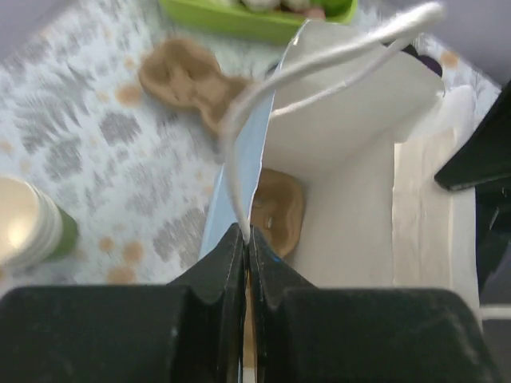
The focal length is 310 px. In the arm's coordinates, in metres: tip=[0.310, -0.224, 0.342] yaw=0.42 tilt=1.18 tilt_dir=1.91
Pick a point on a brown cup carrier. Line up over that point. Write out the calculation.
Brown cup carrier: pixel (181, 75)
Spot straight below the gripper: (210, 271)
Offset right in the picture ~ -0.059 m
Offset up in the picture ~ 0.304 m
Picture right, in the arm's axes = (cos(yaw), sin(yaw)) = (cos(0.42), sin(0.42)) = (0.913, 0.408)
Picture up, in the arm's axes = (-sin(yaw), cos(yaw)) = (-0.408, 0.913)
Move = offset right * picture right + offset up * picture up = -0.059 * (0.913, 0.408) + 0.304 * (-0.408, 0.913) = (-0.178, 0.253) m
New position = tip + move = (0.310, -0.224) + (-0.178, 0.253) = (0.132, 0.029) m
Length of the move = sqrt((-0.178)**2 + 0.253**2) = 0.309 m
Lined up to begin with (within 0.02 m)? 0.309 >= 0.02, so no
